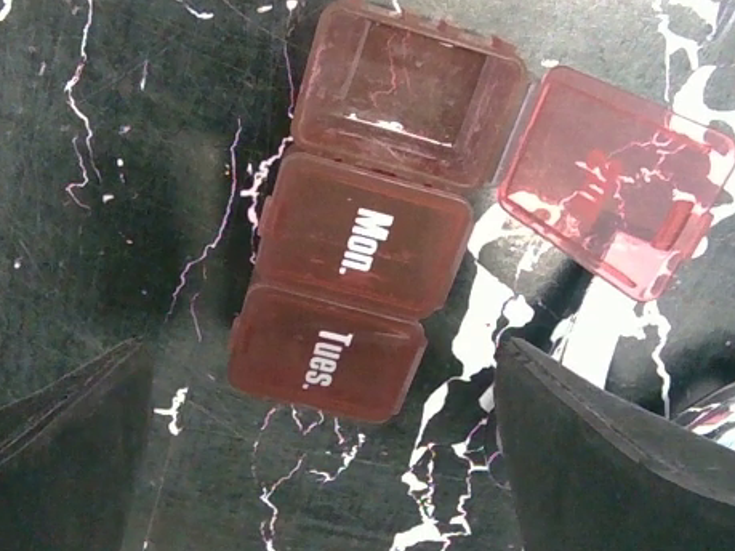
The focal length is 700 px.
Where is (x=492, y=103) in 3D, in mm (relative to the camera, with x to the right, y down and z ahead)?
(23, -32, 129)

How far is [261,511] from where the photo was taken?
200 mm

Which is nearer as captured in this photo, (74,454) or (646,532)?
(646,532)

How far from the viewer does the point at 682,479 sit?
0.077m

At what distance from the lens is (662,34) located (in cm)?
14.4

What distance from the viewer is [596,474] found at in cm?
9.5

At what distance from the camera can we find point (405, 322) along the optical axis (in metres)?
0.146

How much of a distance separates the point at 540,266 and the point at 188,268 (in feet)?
0.275

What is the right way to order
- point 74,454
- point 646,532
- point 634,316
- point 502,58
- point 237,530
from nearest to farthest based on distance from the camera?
point 646,532, point 74,454, point 502,58, point 634,316, point 237,530

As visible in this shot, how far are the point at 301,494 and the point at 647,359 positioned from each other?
100 millimetres

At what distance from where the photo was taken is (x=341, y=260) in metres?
0.138

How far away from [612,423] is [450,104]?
0.063 metres

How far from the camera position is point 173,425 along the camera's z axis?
184mm

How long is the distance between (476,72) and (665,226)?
0.160 feet

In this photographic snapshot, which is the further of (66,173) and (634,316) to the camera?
(634,316)

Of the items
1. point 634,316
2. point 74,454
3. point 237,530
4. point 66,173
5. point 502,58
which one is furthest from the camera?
point 237,530

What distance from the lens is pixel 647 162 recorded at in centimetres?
13.5

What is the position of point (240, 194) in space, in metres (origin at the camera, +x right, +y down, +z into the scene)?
(-0.029, -0.018, 0.156)

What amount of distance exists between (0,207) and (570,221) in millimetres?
125

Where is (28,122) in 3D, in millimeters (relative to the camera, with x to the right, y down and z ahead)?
(-74, -33, 146)

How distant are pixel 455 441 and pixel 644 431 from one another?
0.099m

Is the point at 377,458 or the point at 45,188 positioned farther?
the point at 377,458

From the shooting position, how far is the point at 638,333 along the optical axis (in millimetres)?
177
